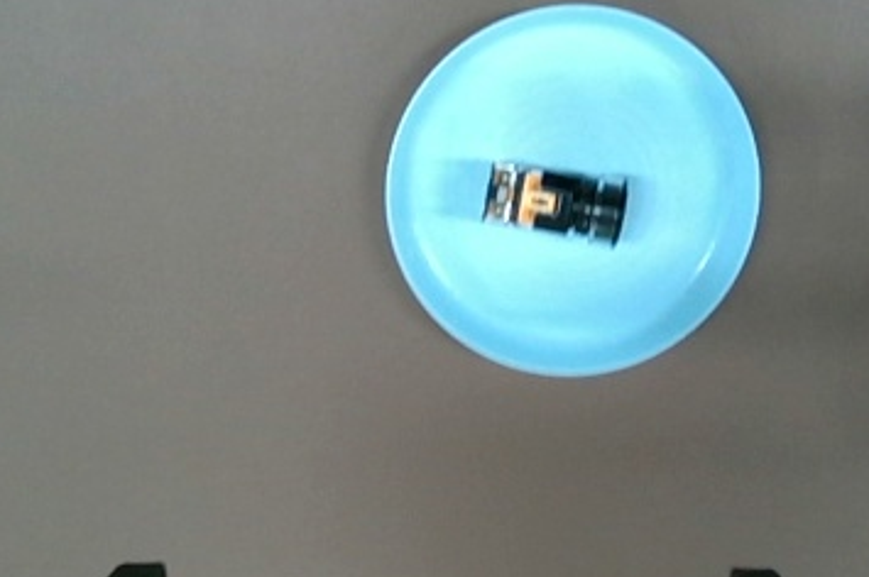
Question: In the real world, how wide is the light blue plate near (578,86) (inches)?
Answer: 7.3in.

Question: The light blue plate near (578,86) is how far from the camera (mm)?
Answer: 473mm.

